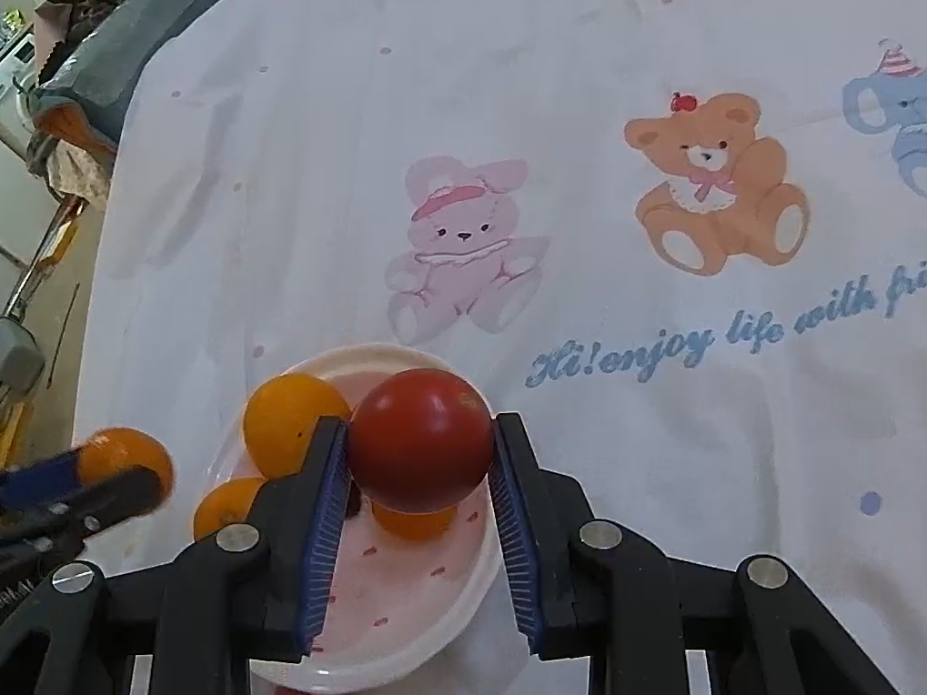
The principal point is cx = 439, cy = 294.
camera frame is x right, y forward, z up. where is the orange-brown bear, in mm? (171, 281, 51)
